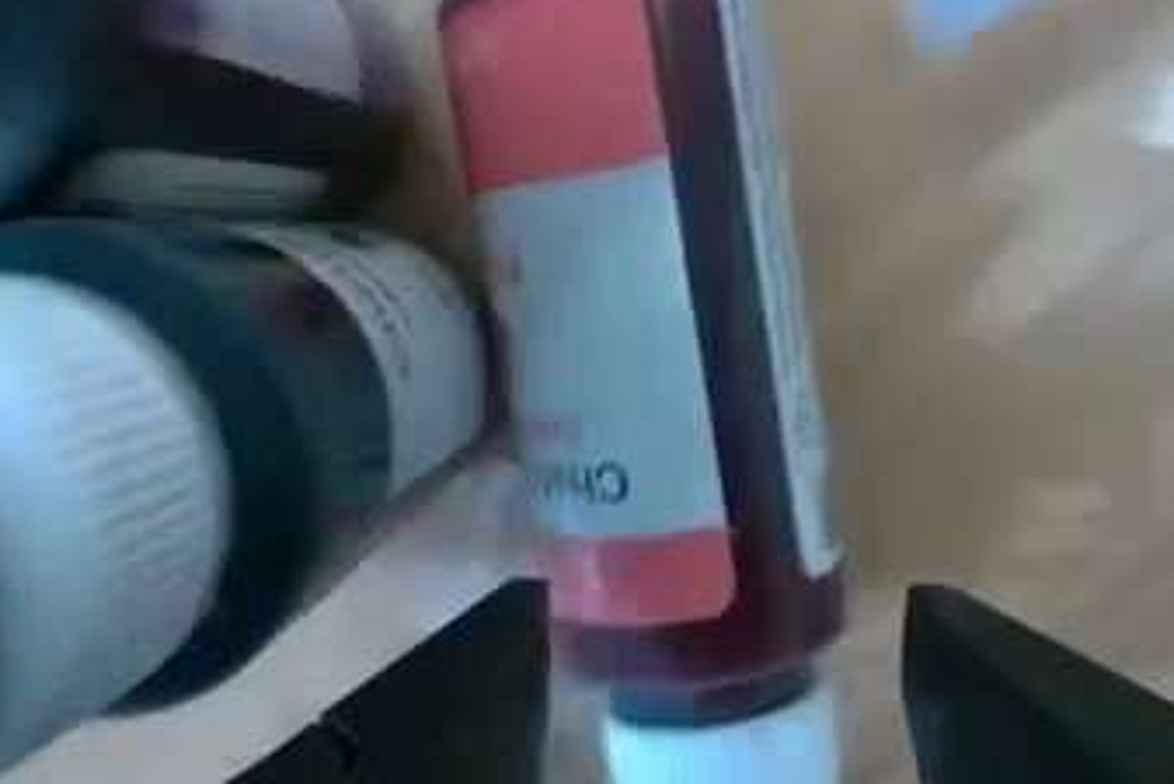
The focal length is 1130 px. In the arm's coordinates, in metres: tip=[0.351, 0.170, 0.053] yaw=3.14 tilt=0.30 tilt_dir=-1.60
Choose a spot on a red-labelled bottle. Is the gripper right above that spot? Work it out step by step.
Red-labelled bottle: pixel (656, 364)
Going straight down, the gripper lands at: (746, 633)
Gap right in the image ≈ -0.009 m
Gap up in the image ≈ 0.027 m
Image right, in the arm's axes = (cos(yaw), sin(yaw)) = (cos(3.14), sin(3.14)) = (-1.000, 0.002)
Image up, in the arm's axes = (-sin(yaw), cos(yaw)) = (-0.002, -1.000)
Move = gap right × image right + gap up × image up = -0.009 × (-1.000, 0.002) + 0.027 × (-0.002, -1.000) = (0.009, -0.027) m
Target = tip + move = (0.351, 0.170) + (0.009, -0.027) = (0.360, 0.143) m
Distance to move = √(0.009² + (-0.027)²) = 0.028 m
Lined up (within 0.02 m)? 0.028 ≥ 0.02, so no
